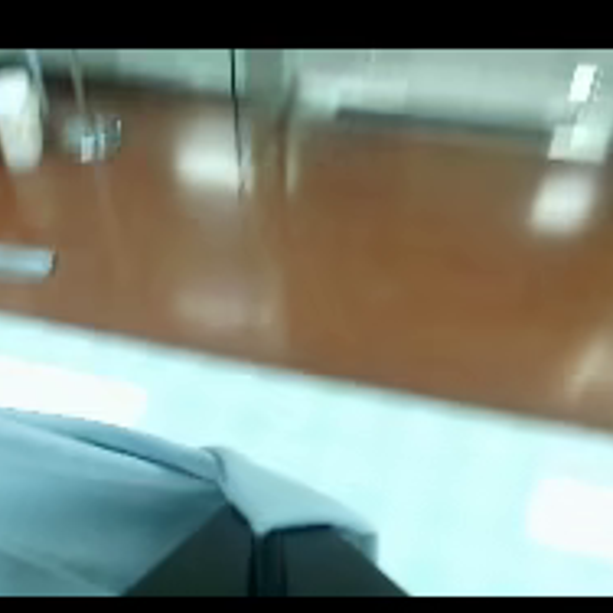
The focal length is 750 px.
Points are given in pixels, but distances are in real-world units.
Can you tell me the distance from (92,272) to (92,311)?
8.1 cm

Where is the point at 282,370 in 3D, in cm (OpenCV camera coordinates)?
(-3.0, 7.9, 92.0)

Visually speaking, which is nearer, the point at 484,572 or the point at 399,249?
the point at 484,572

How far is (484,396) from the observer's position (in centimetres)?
88.6

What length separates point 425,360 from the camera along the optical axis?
0.928 metres

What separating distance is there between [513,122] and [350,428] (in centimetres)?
70.8

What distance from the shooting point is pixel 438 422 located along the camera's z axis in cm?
86.3

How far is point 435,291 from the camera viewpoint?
1.010m

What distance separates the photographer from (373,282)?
3.369ft

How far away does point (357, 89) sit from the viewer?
4.424 ft

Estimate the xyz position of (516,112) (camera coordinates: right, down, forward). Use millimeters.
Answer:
(349, -322, 1308)

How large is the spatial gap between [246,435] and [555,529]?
0.342 m

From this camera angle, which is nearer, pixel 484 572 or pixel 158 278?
pixel 484 572

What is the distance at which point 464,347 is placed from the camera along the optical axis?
941 mm

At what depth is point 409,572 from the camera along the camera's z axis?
728 mm

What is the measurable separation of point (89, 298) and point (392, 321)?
41.0 cm

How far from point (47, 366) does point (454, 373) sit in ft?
1.655

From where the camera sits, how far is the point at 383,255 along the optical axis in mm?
1065

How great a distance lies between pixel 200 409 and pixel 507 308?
417 mm

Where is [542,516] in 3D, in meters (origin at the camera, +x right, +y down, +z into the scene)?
(0.244, 0.218, 0.777)
